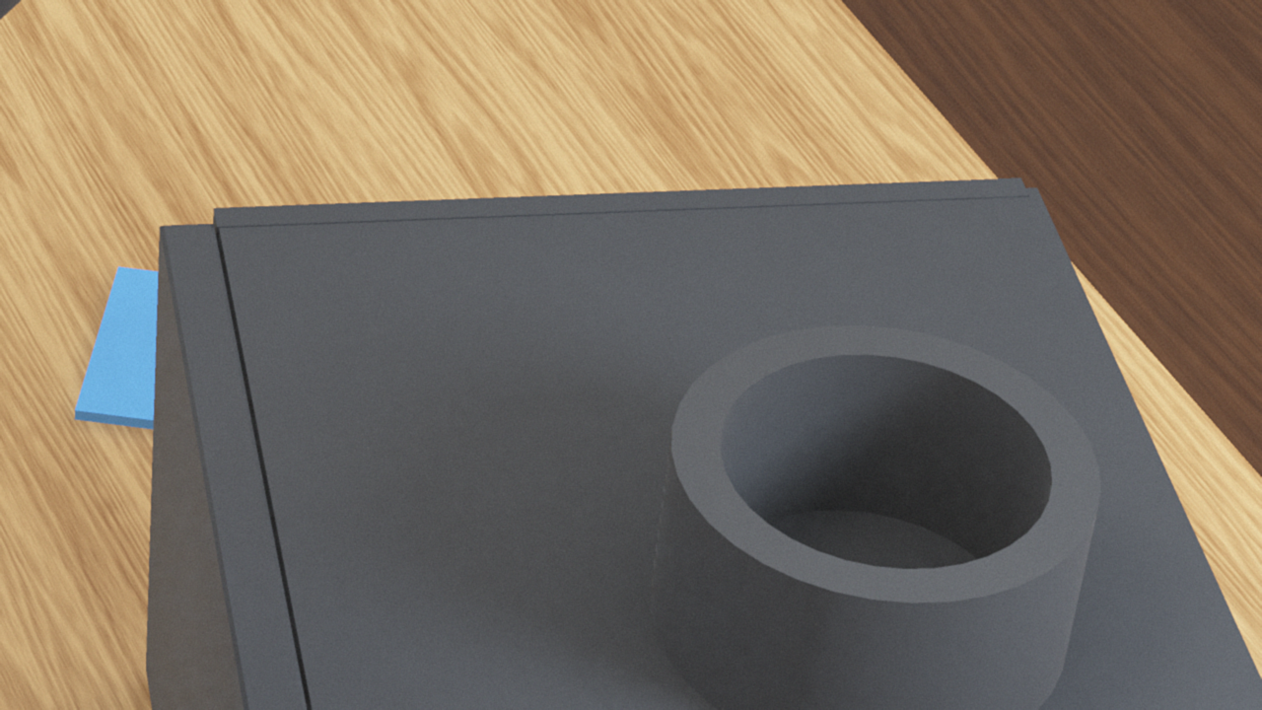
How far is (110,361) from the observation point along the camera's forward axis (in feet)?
4.08

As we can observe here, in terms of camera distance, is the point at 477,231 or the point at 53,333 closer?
the point at 477,231

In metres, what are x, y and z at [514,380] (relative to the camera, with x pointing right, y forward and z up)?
(-0.029, 1.007, -0.006)

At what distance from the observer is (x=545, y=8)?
4.689 feet

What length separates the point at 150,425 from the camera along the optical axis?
1225 millimetres

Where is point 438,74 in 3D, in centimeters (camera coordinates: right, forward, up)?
(-6.6, 139.0, 9.6)

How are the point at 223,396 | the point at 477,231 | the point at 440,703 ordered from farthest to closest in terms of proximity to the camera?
the point at 477,231, the point at 223,396, the point at 440,703

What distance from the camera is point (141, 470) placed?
3.972 feet

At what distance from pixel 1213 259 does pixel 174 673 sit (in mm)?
1794

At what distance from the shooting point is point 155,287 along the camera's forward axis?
127.5 centimetres

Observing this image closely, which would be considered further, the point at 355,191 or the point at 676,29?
the point at 676,29

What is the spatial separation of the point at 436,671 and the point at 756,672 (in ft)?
0.24

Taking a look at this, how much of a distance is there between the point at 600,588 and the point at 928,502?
0.276 ft

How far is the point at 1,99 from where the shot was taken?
4.442 feet

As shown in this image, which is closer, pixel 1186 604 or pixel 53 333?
pixel 1186 604

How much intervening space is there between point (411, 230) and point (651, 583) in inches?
5.74

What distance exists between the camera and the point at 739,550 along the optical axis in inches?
35.07

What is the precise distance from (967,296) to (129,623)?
0.27m

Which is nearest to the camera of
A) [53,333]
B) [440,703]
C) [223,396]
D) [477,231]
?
[440,703]

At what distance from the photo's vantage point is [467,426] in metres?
0.99

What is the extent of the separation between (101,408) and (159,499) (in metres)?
0.15

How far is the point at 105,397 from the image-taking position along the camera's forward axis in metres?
1.23

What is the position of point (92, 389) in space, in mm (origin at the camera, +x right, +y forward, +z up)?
(-164, 1233, -10)
